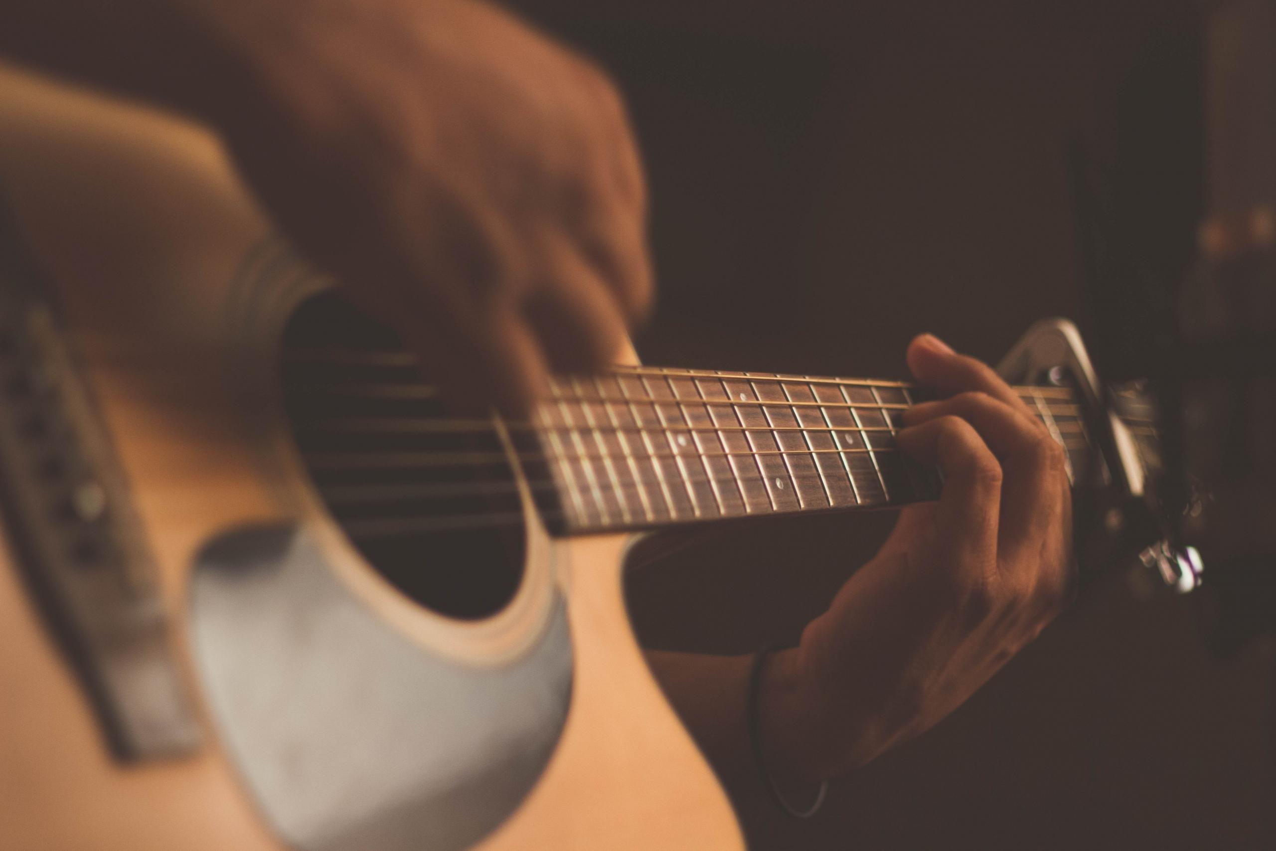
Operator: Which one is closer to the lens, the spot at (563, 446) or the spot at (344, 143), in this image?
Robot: the spot at (344, 143)
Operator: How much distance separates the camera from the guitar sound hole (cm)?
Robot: 26.4 cm
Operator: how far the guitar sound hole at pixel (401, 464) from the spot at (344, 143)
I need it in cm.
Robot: 9.3 cm
